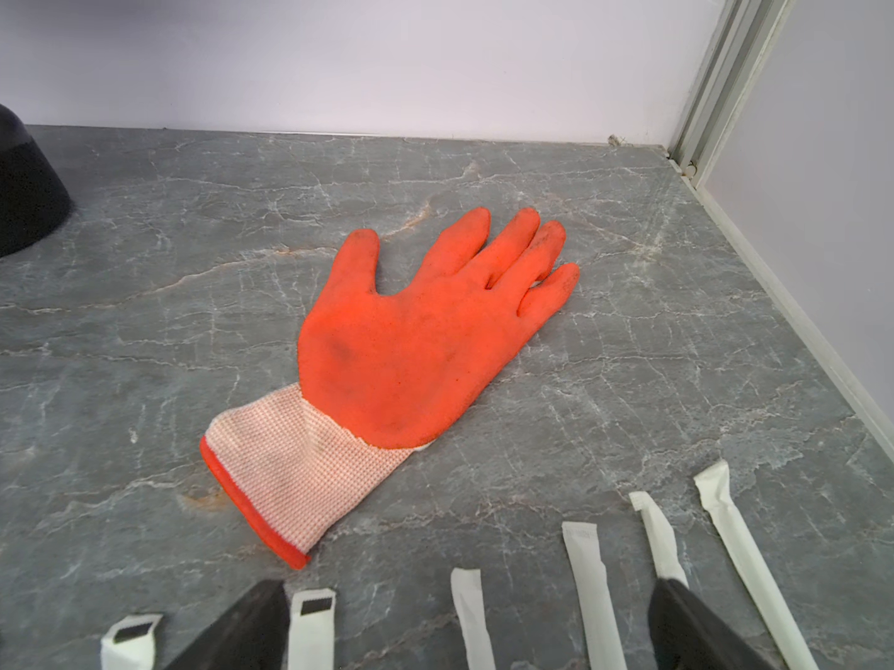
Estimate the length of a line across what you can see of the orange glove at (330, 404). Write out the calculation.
True span ≈ 19.2 cm
Opposite edges: (237, 506), (487, 236)
Span in pixels = √((487 - 237)² + (506 - 236)²) = 368 px
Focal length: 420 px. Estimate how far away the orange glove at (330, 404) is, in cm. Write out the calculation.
Distance from the camera = focal length · true span / span in pixels = 420 · 19.2 / 368 = 21.9 cm
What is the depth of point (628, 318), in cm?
24.2
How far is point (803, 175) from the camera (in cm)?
30.7
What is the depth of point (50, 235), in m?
0.255
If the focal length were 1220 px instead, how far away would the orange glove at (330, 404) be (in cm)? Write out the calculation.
Distance from the camera = focal length · true span / span in pixels = 1220 · 19.2 / 368 = 63.7 cm
